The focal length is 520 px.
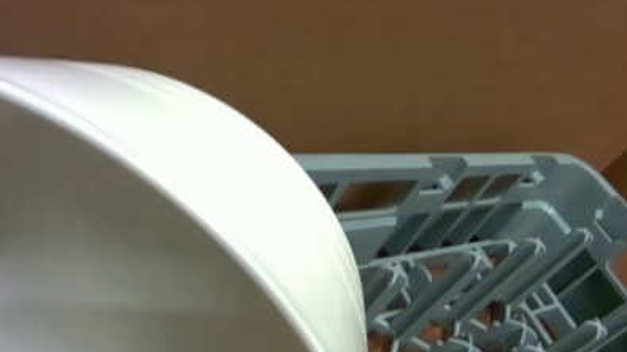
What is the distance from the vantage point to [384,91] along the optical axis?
0.256m

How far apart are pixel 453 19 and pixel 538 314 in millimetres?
218

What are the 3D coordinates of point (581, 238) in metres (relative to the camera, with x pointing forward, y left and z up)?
(0.306, -0.169, -0.039)

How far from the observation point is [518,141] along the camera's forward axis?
0.353m

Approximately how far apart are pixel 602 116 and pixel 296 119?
0.274 m

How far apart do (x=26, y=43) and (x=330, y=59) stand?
113mm

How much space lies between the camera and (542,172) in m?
0.335

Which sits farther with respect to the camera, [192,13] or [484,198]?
[484,198]

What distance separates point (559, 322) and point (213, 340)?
302 mm

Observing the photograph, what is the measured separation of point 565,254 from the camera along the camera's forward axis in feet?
0.998

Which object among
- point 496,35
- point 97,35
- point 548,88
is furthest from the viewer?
point 548,88

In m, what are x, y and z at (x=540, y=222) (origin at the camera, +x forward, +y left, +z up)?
(0.354, -0.163, -0.033)

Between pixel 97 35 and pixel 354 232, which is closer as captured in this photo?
pixel 97 35

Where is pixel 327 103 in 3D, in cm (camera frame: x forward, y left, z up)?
(24.6, -0.7, 3.4)

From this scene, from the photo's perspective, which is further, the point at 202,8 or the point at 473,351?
the point at 473,351

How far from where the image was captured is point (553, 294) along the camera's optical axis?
357 mm

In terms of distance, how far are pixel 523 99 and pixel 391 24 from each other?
0.132m

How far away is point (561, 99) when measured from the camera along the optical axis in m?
0.337

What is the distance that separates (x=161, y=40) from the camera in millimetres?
191

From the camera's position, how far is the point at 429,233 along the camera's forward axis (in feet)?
1.033

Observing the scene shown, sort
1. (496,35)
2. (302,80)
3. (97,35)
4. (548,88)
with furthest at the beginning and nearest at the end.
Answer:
(548,88) > (496,35) > (302,80) > (97,35)

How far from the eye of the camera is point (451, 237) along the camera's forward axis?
1.100ft

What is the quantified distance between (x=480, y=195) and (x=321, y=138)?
0.117 m
